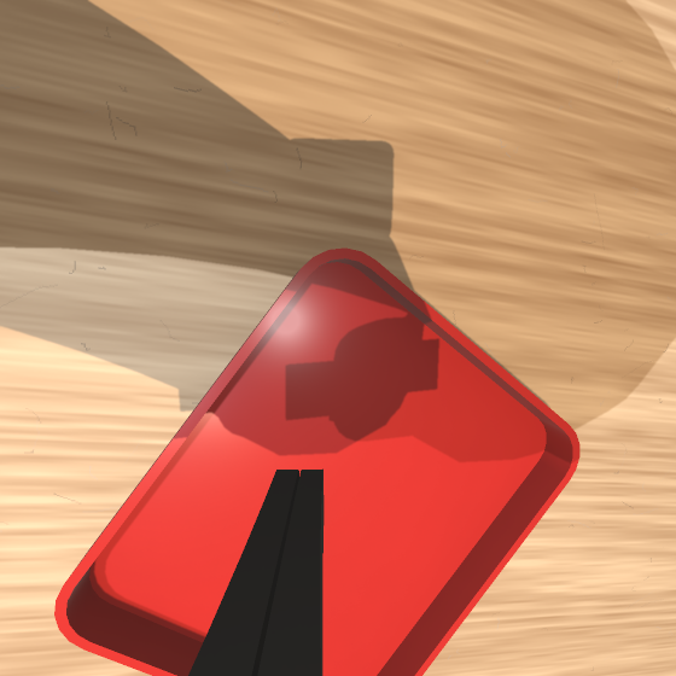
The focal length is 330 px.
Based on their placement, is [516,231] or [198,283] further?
[516,231]

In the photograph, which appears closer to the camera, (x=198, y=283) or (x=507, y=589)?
(x=198, y=283)

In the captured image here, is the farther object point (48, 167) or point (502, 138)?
point (502, 138)

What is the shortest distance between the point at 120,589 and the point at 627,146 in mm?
282

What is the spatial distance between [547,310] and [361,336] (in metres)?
0.089

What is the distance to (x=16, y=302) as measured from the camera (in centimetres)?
11.1

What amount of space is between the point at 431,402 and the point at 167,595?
0.134 m

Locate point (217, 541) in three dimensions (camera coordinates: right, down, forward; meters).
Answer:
(-0.049, 0.083, 0.133)

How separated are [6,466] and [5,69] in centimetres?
13.2

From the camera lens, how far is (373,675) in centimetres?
15.7

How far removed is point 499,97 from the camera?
0.131 metres

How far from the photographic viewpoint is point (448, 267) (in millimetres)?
138

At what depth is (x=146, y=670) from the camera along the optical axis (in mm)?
120

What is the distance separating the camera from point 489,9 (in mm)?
126

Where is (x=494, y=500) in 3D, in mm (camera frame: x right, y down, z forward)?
(74, 77, 155)

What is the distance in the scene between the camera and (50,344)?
0.115 m

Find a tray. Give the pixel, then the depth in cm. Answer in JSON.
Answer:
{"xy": [391, 482], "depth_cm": 14.4}

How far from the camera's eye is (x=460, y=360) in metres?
0.141
